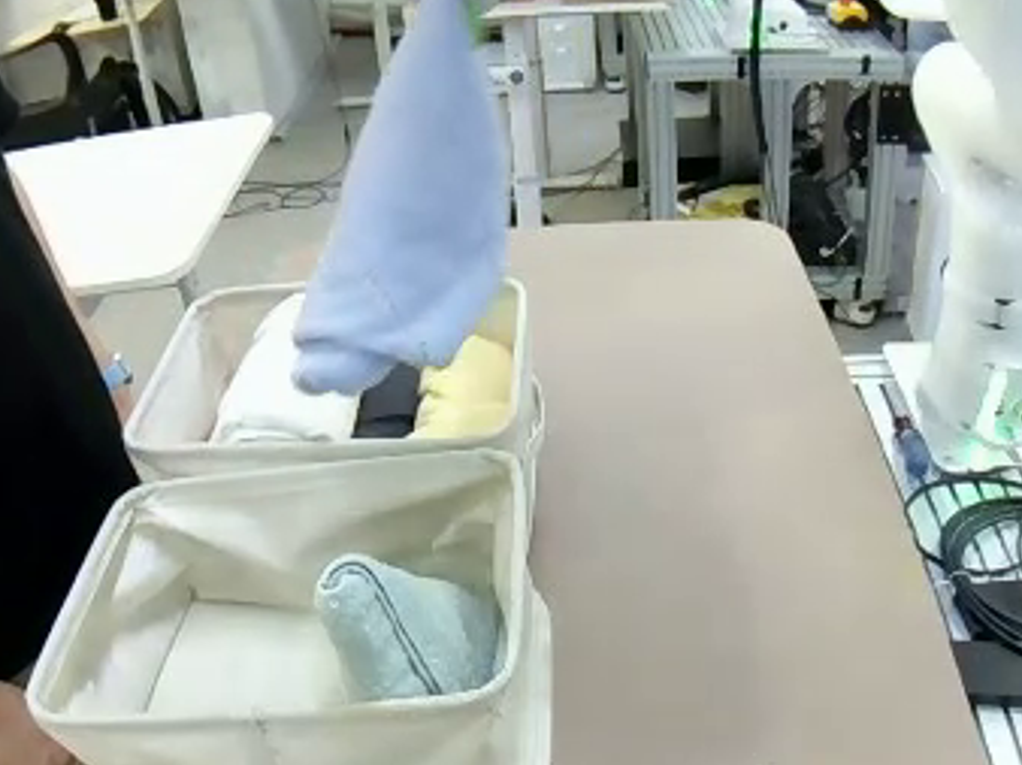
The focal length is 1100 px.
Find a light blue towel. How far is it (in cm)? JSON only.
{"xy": [403, 285], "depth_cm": 53.2}
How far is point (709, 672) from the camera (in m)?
0.71
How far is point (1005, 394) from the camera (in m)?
1.01
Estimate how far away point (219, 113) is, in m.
3.76
